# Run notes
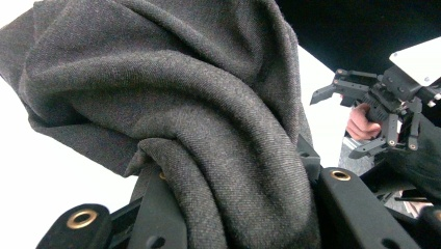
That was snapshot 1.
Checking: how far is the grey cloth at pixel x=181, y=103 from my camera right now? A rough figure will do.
Roughly 8 cm
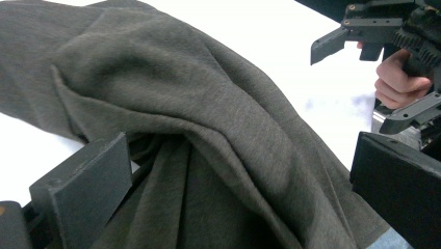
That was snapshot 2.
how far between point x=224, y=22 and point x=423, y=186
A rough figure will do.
Roughly 33 cm
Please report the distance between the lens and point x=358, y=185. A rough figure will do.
Roughly 9 cm
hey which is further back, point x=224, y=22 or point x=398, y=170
Point x=224, y=22
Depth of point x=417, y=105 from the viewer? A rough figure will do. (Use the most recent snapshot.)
Roughly 16 cm
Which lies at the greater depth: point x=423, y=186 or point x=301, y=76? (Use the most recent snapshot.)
Point x=301, y=76
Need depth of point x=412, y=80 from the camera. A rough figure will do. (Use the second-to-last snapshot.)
Roughly 27 cm
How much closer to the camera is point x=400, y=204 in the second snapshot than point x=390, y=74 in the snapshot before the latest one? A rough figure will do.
22 cm
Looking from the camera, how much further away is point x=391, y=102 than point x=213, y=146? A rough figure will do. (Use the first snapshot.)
Roughly 23 cm
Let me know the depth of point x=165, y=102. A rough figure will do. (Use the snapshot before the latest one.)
Roughly 8 cm
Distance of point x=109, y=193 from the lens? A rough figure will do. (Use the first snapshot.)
Roughly 25 cm
